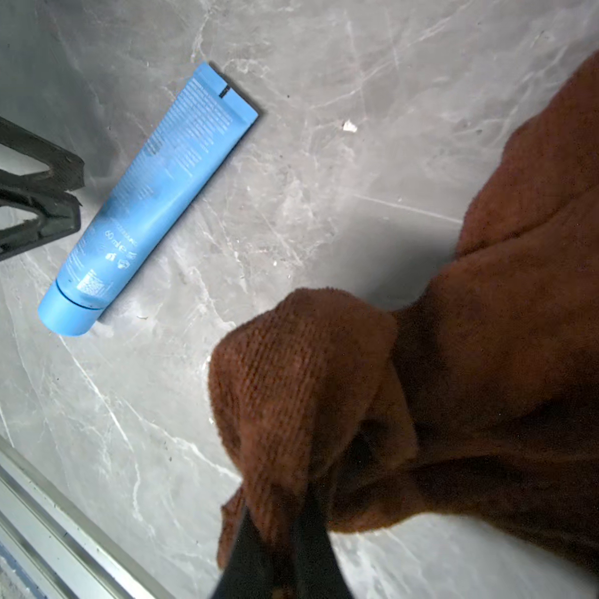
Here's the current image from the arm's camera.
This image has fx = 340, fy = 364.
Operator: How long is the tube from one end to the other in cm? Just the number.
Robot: 15.1
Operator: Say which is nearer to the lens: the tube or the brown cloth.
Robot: brown cloth
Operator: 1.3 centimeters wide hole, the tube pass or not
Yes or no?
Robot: No
